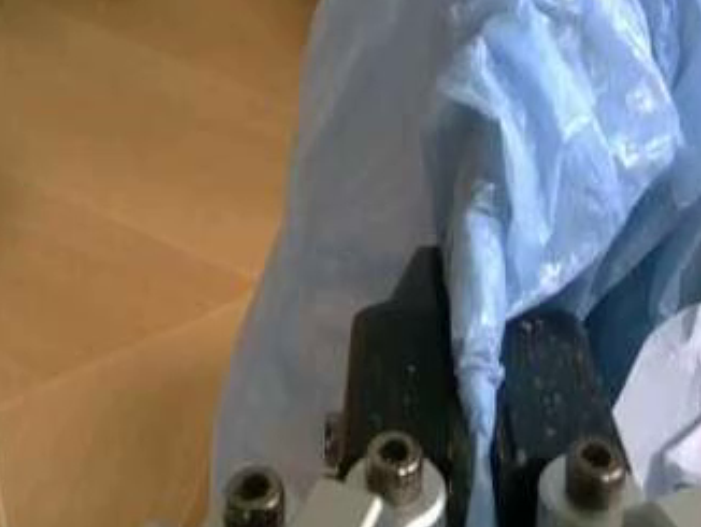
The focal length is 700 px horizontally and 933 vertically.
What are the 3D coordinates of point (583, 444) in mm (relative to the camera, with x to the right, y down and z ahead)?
(30, 17, 86)

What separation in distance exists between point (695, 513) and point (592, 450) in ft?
0.052

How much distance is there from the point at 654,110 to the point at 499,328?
0.052 meters

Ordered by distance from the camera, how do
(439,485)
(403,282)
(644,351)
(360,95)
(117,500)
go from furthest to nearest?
(117,500)
(644,351)
(360,95)
(403,282)
(439,485)

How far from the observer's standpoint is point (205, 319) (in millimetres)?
514

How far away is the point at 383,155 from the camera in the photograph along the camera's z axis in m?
0.133

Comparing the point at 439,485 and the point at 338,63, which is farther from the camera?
the point at 338,63

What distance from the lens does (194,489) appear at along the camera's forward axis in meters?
0.453

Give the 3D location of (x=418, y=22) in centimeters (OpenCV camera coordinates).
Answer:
(1.3, -3.3, 12.6)

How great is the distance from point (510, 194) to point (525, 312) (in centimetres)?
1.7

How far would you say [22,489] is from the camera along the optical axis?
44.3 cm

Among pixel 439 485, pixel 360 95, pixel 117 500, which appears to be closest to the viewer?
pixel 439 485

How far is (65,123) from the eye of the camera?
0.590 m

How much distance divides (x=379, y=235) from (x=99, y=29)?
585 millimetres

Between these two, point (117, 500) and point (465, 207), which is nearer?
point (465, 207)

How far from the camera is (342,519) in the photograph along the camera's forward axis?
0.257 feet

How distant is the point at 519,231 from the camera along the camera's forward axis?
11.0cm

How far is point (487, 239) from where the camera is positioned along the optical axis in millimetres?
105

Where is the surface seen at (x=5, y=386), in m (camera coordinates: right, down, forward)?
(-0.228, 0.061, 0.474)

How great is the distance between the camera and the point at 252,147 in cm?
60.0

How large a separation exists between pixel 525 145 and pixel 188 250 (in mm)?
454

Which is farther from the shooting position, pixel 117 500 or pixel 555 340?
pixel 117 500

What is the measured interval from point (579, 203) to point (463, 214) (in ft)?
0.090
